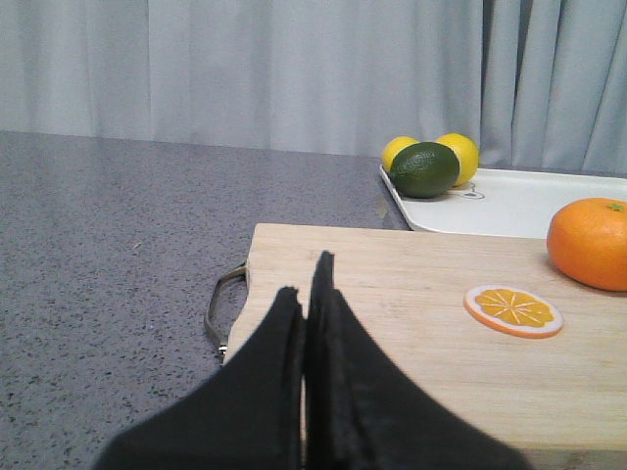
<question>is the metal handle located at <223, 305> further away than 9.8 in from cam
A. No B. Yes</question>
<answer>B</answer>
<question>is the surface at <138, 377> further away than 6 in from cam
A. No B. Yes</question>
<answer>B</answer>
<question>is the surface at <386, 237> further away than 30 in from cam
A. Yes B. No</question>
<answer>B</answer>
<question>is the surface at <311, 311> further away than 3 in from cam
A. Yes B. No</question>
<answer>A</answer>
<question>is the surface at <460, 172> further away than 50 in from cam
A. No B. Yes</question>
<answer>A</answer>
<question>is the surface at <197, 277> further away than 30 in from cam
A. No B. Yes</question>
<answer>A</answer>
